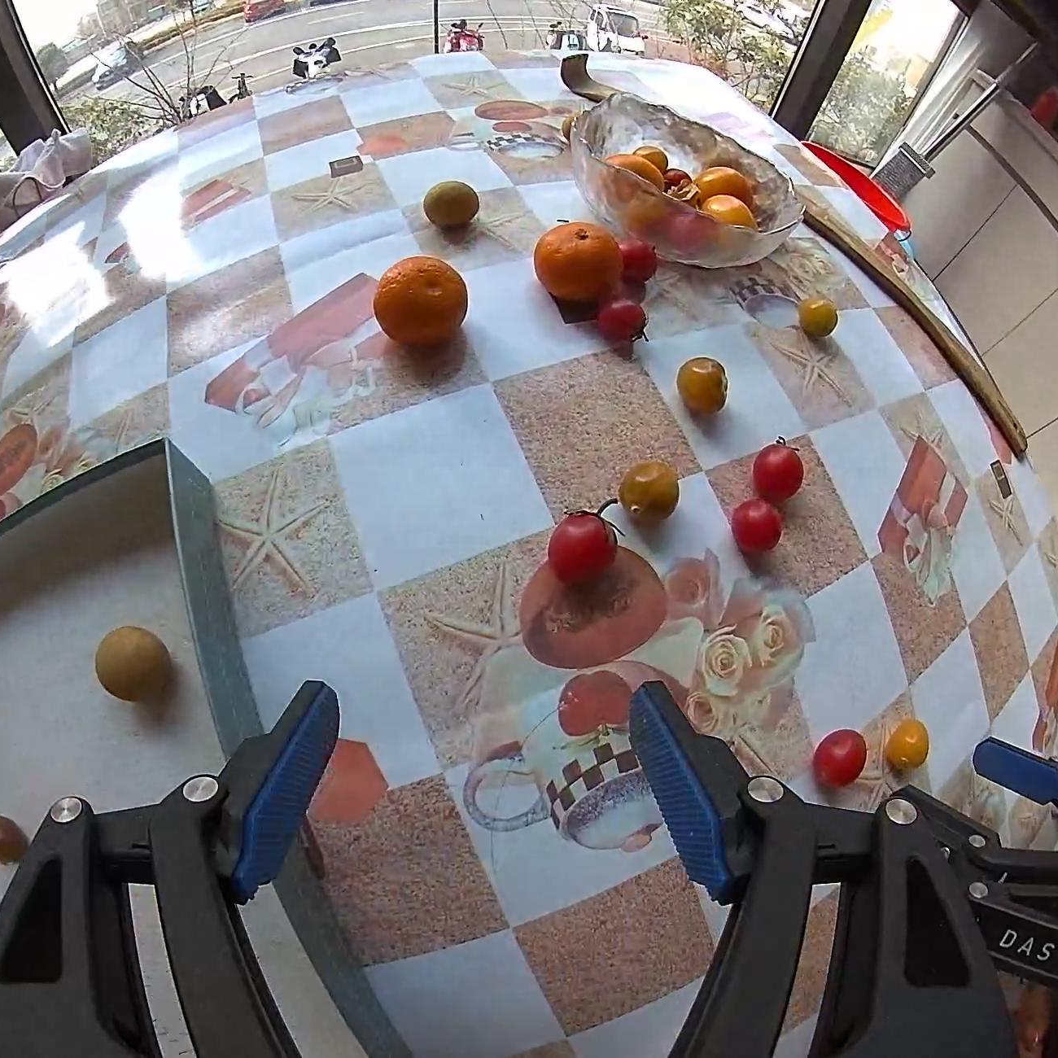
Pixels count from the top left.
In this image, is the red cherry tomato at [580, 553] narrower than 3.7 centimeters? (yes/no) yes
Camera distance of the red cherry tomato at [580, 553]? About 15.4 centimeters.
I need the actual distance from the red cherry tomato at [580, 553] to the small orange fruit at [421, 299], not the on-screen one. The distance is about 10.8 centimeters.
